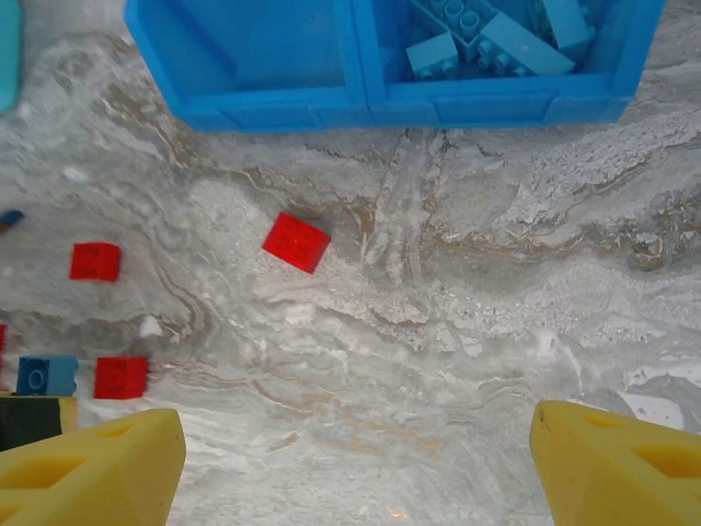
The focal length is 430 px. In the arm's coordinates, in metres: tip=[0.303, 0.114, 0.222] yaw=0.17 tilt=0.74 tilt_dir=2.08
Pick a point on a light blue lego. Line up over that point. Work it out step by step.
Light blue lego: at (45, 375)
Going straight down, the gripper lands at: (444, 386)
Gap right in the picture: about -0.267 m
Gap up in the picture: about 0.011 m
Picture right, in the arm's axes = (cos(yaw), sin(yaw)) = (cos(0.17), sin(0.17)) = (0.986, 0.169)
Picture up, in the arm's axes = (-sin(yaw), cos(yaw)) = (-0.169, 0.986)
Move = gap right * picture right + gap up * picture up = -0.267 * (0.986, 0.169) + 0.011 * (-0.169, 0.986) = (-0.265, -0.034) m
New position = tip + move = (0.303, 0.114) + (-0.265, -0.034) = (0.038, 0.080) m
Distance to move = sqrt((-0.265)^2 + (-0.034)^2) = 0.267 m
Lined up to begin with (within 0.02 m)? 0.267 >= 0.02, so no
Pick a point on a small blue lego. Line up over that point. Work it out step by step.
Small blue lego: at (432, 57)
Going straight down, the gripper lands at: (444, 386)
Gap right in the picture: about 0.009 m (as if seen from straight overhead; perspective puts the point's pixel left of the landing spot)
Gap up in the picture: about 0.220 m
Picture right, in the arm's axes = (cos(yaw), sin(yaw)) = (cos(0.17), sin(0.17)) = (0.986, 0.169)
Picture up, in the arm's axes = (-sin(yaw), cos(yaw)) = (-0.169, 0.986)
Move = gap right * picture right + gap up * picture up = 0.009 * (0.986, 0.169) + 0.220 * (-0.169, 0.986) = (-0.028, 0.218) m
New position = tip + move = (0.303, 0.114) + (-0.028, 0.218) = (0.275, 0.332) m
Distance to move = sqrt((-0.028)^2 + 0.218^2) = 0.220 m
Lined up to begin with (within 0.02 m)? 0.220 >= 0.02, so no
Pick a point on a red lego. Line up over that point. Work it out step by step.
Red lego: at (296, 241)
Going straight down, the gripper lands at: (444, 386)
Gap right in the picture: about -0.097 m
Gap up in the picture: about 0.103 m
Picture right, in the arm's axes = (cos(yaw), sin(yaw)) = (cos(0.17), sin(0.17)) = (0.986, 0.169)
Picture up, in the arm's axes = (-sin(yaw), cos(yaw)) = (-0.169, 0.986)
Move = gap right * picture right + gap up * picture up = -0.097 * (0.986, 0.169) + 0.103 * (-0.169, 0.986) = (-0.113, 0.085) m
New position = tip + move = (0.303, 0.114) + (-0.113, 0.085) = (0.190, 0.199) m
Distance to move = sqrt((-0.113)^2 + 0.085^2) = 0.141 m
Lined up to begin with (within 0.02 m)? 0.141 >= 0.02, so no
